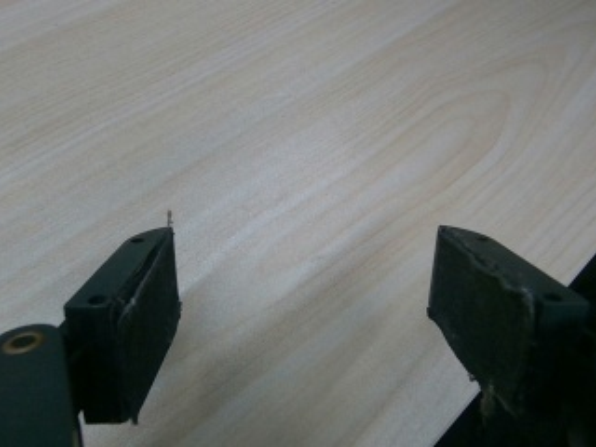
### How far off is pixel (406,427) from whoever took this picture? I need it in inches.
From the viewpoint of this photo, pixel (406,427) is 4.3 in away.

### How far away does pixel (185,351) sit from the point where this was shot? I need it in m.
The camera sees pixel (185,351) at a depth of 0.108 m.

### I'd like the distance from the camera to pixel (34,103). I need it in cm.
Seen from the camera, pixel (34,103) lies at a depth of 13.5 cm.

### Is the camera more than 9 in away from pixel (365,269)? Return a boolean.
false

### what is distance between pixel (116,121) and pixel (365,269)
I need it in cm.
Pixel (365,269) lies at a distance from pixel (116,121) of about 9.8 cm.

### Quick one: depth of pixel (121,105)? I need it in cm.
Pixel (121,105) has a depth from the camera of 14.0 cm.

